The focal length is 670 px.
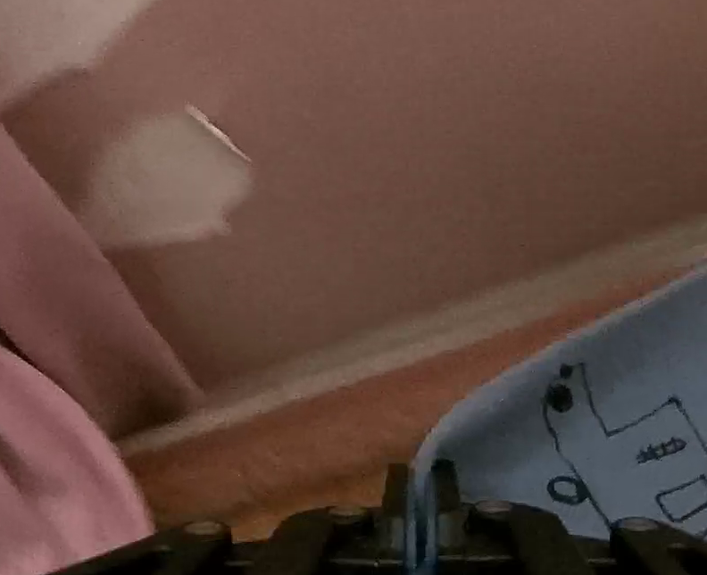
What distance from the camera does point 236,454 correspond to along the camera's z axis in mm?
293

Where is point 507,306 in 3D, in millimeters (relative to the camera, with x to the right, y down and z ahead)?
(76, 9, 324)

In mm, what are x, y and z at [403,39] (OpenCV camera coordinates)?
(22, -118, 304)

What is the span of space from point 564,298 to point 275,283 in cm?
15.1

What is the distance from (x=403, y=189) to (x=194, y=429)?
0.522 ft

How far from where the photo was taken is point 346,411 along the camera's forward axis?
0.971 feet

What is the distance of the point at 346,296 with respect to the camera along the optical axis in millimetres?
364

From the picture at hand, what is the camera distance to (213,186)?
12.93 inches

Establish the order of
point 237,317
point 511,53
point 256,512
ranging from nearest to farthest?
point 256,512, point 511,53, point 237,317

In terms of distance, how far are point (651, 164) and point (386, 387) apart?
197mm

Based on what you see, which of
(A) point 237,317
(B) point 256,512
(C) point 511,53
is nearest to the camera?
(B) point 256,512

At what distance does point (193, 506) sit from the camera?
0.28 metres

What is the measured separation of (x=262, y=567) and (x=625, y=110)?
0.33 metres

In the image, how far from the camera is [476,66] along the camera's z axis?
314mm

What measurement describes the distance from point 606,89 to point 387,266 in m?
0.15

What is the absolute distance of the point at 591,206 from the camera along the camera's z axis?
0.35m

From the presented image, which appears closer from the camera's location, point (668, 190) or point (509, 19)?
point (509, 19)

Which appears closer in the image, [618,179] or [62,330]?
[62,330]

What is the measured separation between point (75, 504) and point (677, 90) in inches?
14.33

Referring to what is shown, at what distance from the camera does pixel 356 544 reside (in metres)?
0.10

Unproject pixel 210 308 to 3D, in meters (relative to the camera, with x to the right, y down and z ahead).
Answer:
(-0.078, 0.011, 0.358)

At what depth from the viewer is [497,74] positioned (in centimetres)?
31.7

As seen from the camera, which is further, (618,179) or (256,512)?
(618,179)
